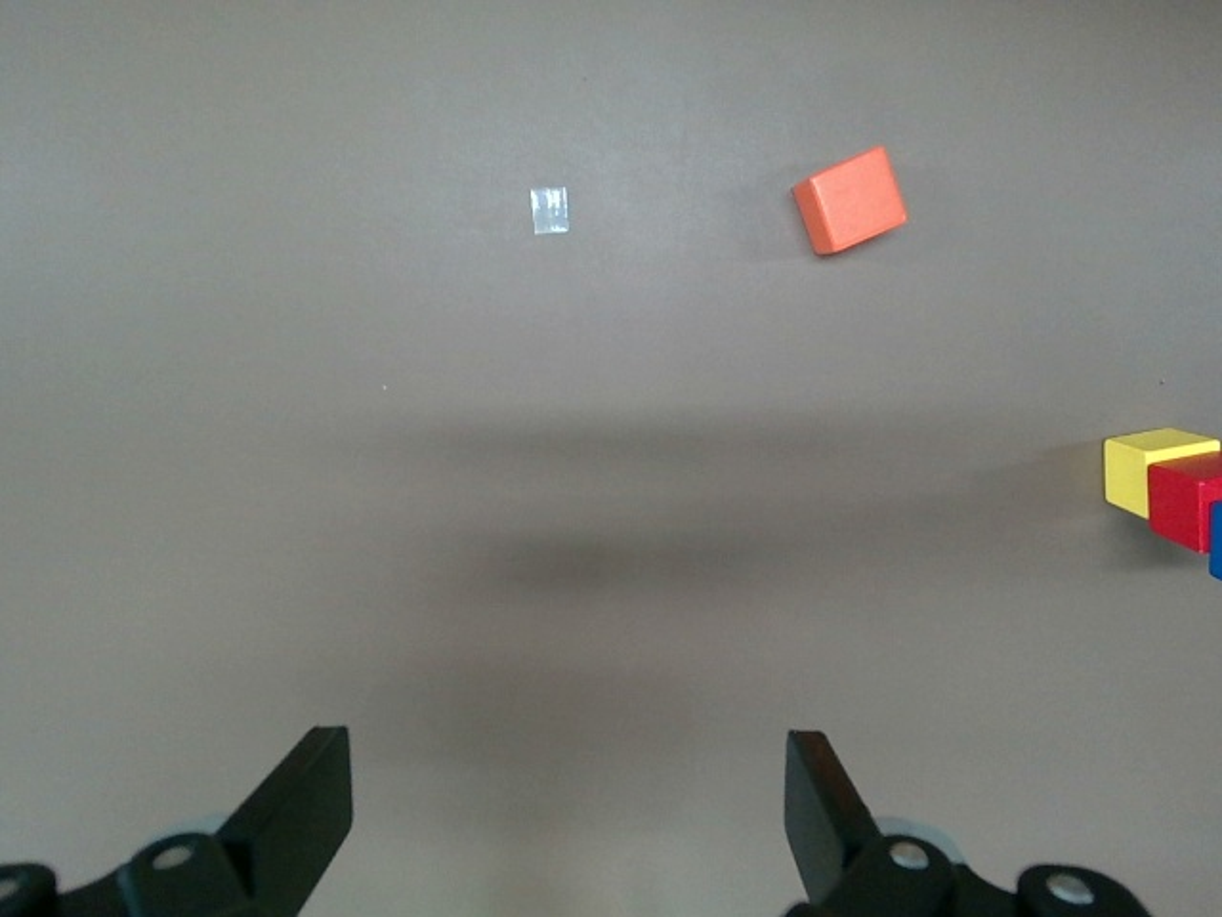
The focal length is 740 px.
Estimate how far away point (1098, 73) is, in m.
0.475
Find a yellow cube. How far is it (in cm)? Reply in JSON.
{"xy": [1131, 453], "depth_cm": 51.4}
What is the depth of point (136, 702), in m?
0.600
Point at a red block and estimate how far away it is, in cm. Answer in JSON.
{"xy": [1186, 486], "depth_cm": 46.7}
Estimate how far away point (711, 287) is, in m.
0.513
